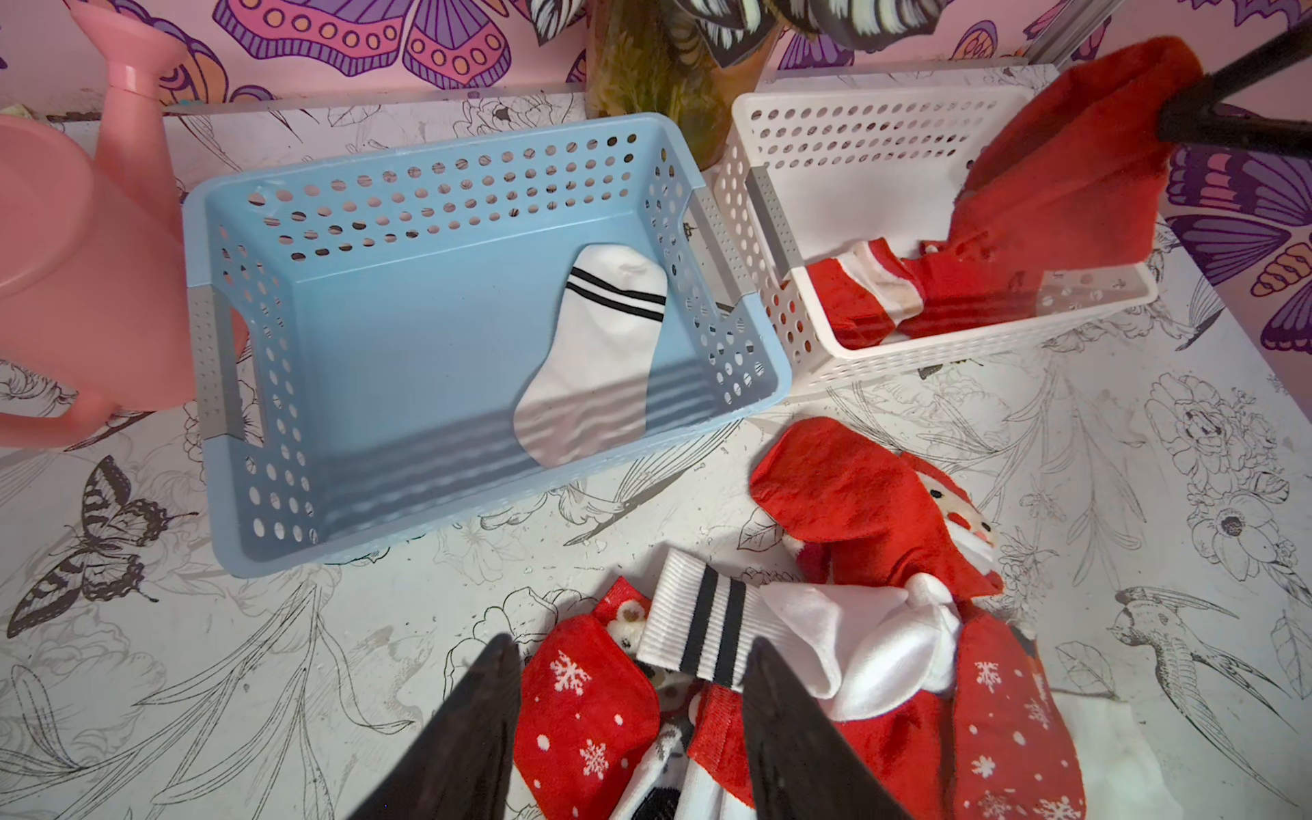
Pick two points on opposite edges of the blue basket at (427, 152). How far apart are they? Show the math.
True size ≈ 29.5 cm
Edges: (198, 383), (753, 292)
Size in pixels = √((753 - 198)² + (383 - 292)²) = 562 px
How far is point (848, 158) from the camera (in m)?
0.428
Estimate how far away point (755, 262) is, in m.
0.365
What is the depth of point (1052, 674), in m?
0.324
